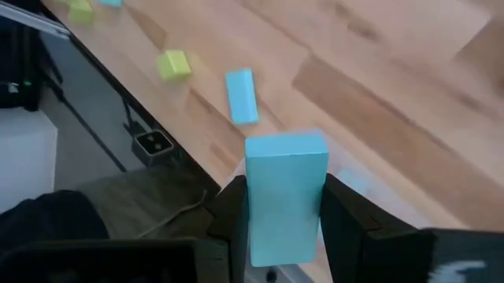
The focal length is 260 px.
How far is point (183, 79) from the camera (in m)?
0.359
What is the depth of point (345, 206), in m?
0.075
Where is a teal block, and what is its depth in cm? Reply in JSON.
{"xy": [286, 157], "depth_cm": 8.5}
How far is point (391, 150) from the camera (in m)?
0.241
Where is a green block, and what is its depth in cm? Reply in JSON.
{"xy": [174, 69], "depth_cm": 32.4}
